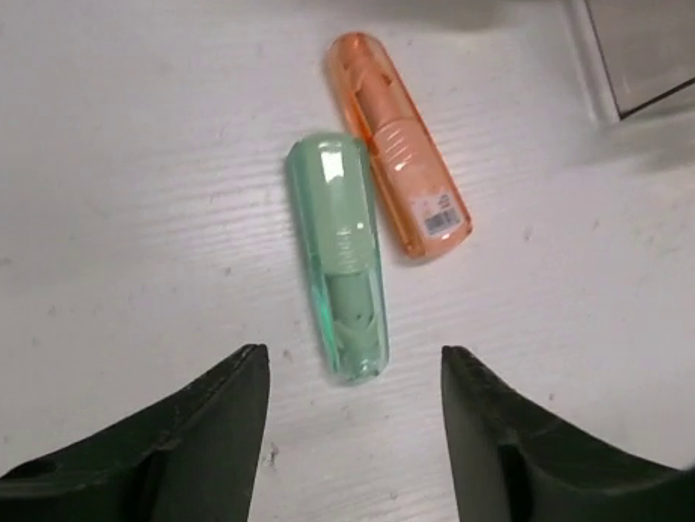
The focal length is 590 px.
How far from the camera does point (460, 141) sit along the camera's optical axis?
9.04 inches

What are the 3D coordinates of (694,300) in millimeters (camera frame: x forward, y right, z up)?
(245, 149, -17)

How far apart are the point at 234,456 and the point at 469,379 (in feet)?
0.162

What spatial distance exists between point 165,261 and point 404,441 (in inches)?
4.07

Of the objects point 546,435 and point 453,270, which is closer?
point 546,435

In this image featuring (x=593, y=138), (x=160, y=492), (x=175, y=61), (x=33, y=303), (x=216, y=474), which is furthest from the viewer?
(x=593, y=138)

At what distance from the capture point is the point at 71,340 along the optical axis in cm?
18.7

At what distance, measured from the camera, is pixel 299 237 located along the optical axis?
0.209m

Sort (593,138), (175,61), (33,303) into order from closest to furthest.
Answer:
(33,303) → (175,61) → (593,138)

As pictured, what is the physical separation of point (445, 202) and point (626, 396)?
0.111m

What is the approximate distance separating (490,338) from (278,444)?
0.287 feet

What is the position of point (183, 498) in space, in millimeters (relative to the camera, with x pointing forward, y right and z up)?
(86, -24, -35)

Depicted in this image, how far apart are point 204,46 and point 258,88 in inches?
0.91

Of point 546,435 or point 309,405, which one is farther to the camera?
point 309,405

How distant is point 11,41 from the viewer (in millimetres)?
197

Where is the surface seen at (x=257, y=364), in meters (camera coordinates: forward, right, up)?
(0.141, -0.022, -0.025)

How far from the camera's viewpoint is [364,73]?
0.214 metres

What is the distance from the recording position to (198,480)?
0.307 feet

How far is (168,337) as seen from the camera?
0.194 meters

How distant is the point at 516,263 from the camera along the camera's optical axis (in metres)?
0.228

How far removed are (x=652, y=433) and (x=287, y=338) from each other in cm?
15.4

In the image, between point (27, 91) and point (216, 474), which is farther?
point (27, 91)

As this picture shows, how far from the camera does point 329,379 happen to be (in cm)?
20.4
